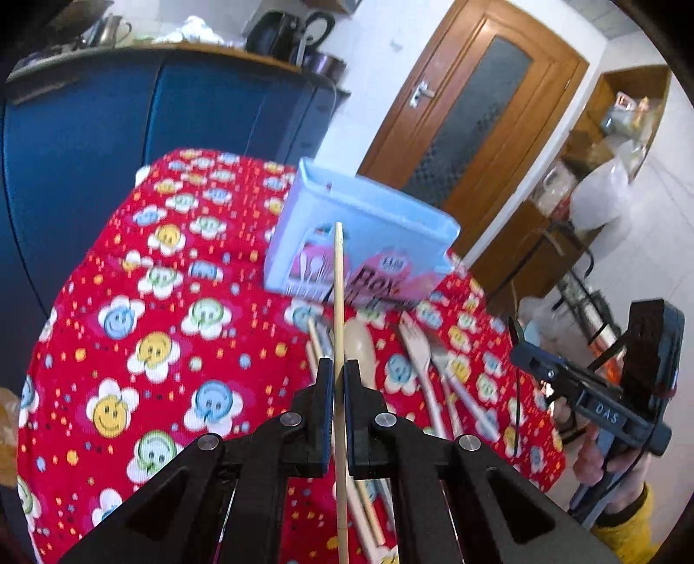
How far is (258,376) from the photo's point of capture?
0.179 m

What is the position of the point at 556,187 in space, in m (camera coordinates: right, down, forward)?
(1.051, -0.536, 0.908)

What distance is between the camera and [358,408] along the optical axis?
8.4cm

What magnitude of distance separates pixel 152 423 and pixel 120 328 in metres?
0.076

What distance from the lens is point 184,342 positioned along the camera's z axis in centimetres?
16.8

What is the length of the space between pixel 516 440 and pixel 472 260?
149.4 cm

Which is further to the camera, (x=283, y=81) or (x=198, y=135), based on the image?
(x=283, y=81)

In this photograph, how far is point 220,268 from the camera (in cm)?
24.8

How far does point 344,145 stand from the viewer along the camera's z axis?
145.0 cm

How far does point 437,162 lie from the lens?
4.356 feet

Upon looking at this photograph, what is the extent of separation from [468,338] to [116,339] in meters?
0.375

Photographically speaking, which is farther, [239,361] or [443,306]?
[443,306]

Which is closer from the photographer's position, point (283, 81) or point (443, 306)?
point (443, 306)

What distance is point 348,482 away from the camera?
0.143m

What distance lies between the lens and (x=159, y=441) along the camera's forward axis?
11.7 cm

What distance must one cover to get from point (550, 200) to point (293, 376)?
54.71 inches

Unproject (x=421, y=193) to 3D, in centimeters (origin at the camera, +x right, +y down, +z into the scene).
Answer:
(48.1, -62.1, 146.5)

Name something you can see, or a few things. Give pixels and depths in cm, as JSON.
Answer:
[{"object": "wooden door", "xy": [468, 109], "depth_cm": 108.2}, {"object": "red smiley-face tablecloth", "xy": [143, 347], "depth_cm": 15.0}, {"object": "thin wooden chopstick", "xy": [338, 286], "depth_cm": 14.3}, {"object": "light blue utensil box", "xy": [364, 230], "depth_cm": 20.9}]
